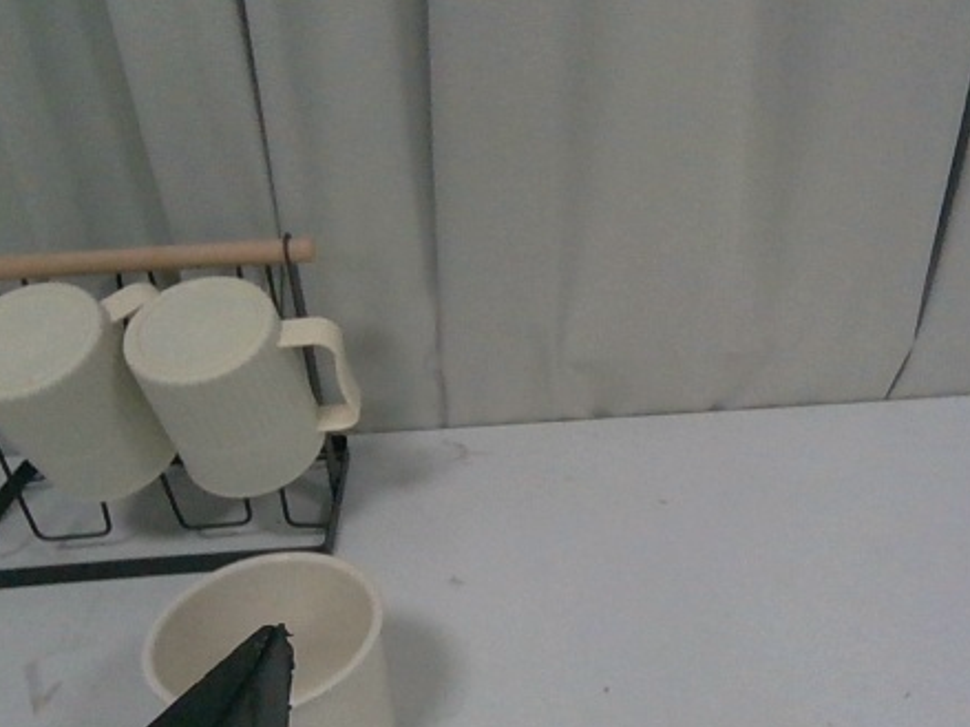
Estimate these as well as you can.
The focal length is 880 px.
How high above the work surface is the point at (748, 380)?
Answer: Its height is 0.031 m.
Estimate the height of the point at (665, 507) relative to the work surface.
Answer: Its height is 0.000 m.
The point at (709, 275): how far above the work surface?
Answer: Its height is 0.120 m.
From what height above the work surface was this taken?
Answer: The camera is at 0.330 m.
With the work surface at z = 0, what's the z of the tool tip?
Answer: The drop is 0.259 m.
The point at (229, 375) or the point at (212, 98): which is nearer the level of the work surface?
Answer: It's the point at (229, 375).
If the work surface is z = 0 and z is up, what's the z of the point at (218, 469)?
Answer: It's 0.079 m up.
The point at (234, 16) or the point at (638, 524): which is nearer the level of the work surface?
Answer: The point at (638, 524) is lower.
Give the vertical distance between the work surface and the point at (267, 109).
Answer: Its height is 0.241 m.
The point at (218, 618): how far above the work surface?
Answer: Its height is 0.073 m.
